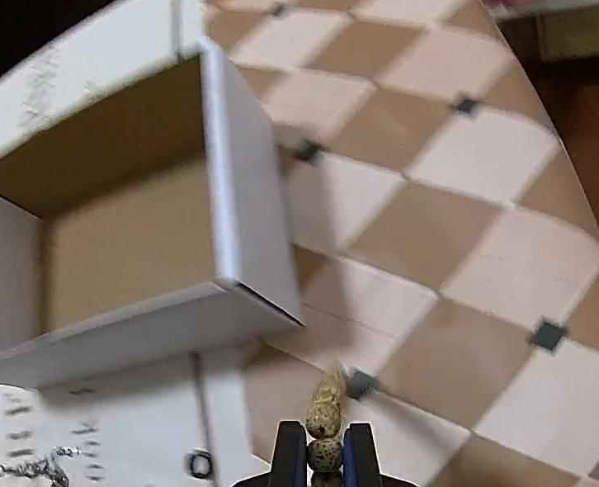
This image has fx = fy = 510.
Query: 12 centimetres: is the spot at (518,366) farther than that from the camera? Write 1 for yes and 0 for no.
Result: 1
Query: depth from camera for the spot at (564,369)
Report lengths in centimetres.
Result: About 18.3 centimetres.
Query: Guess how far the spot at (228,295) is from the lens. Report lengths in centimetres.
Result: Somewhere near 17.6 centimetres.
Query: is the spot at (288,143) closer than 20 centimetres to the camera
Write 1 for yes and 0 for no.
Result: 0
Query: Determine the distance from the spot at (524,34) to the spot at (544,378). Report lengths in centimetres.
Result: Best guess: 61.7 centimetres.
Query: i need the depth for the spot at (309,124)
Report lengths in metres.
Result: It's roughly 0.270 metres from the lens.
